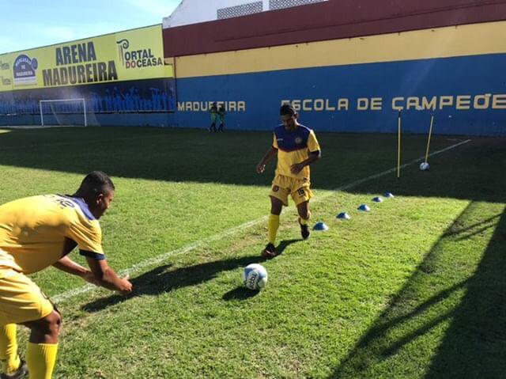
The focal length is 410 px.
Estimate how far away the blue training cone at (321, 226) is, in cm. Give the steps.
Opposite edges: (313, 227), (328, 228)
Physical size ≈ 21.9 cm
Size in pixels = √((328 − 313)² + (228 − 227)²) = 15 px
Depth = focal length × physical size / size in pixels = 410 × 21.9 / 15 = 598.6 cm
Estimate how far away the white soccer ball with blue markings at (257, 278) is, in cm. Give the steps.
Opposite edges: (255, 263), (255, 290)
Physical size ≈ 25.9 cm
Size in pixels = 290 − 263 = 27 px
Depth = focal length × physical size / size in pixels = 410 × 25.9 / 27 = 393.3 cm
